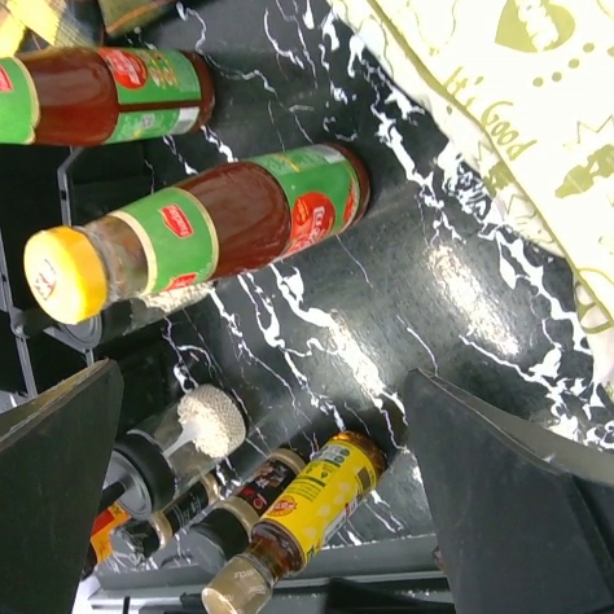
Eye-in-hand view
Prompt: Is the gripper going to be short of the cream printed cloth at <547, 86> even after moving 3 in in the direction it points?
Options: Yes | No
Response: Yes

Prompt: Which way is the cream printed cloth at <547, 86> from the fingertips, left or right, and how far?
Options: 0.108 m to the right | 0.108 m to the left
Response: 0.108 m to the right

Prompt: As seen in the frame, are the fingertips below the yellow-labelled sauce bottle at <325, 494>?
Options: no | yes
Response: no

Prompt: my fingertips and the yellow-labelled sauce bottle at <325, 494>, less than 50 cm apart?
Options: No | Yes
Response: Yes

